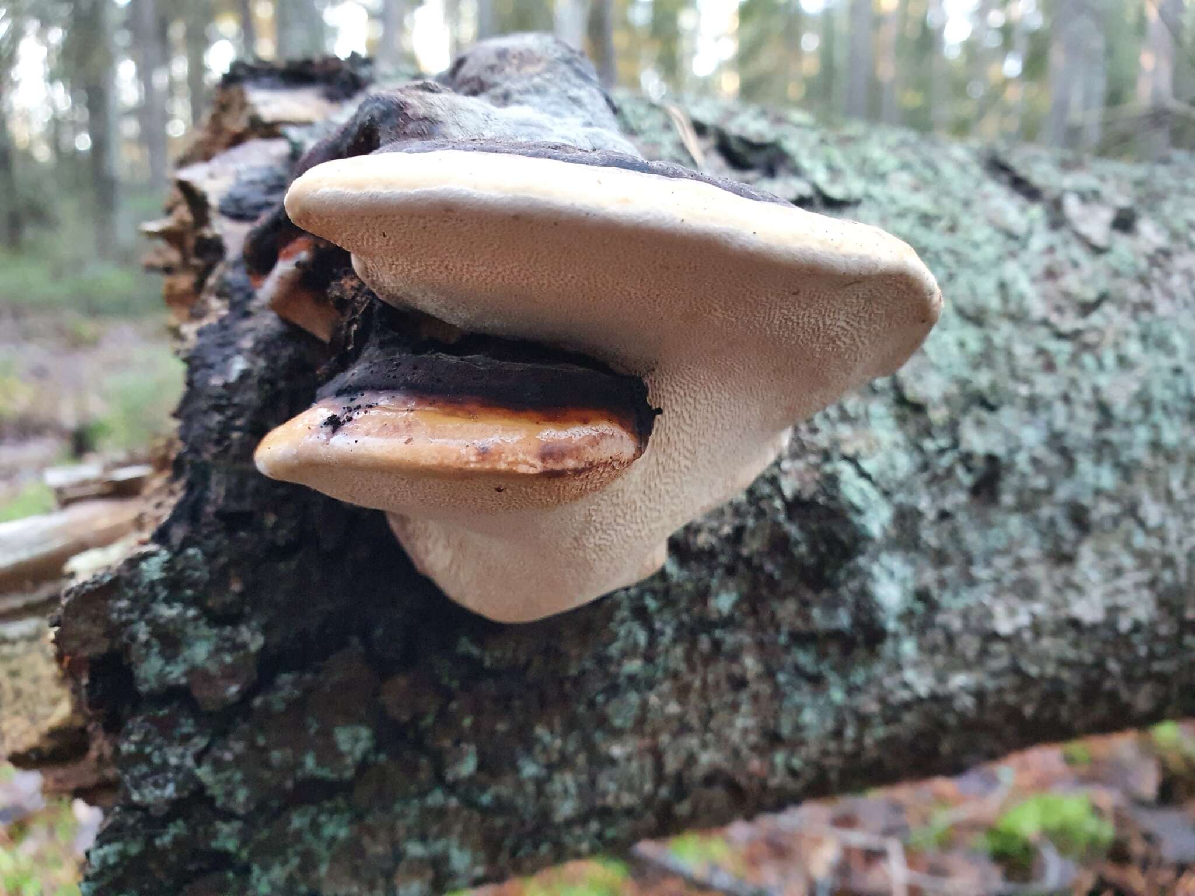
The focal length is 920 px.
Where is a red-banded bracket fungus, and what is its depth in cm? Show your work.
Position in the image: (610, 303)
Endpoints: (261, 445), (935, 283)
Apparent size = √((935 − 261)² + (445 − 283)²) = 693 px
Physical size ≈ 15.0 cm
Distance = focal length × physical size ÷ apparent size = 920 × 15.0 ÷ 693 = 19.9 cm
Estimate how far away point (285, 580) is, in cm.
29.0
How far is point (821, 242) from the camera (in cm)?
17.4
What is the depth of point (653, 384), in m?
0.23
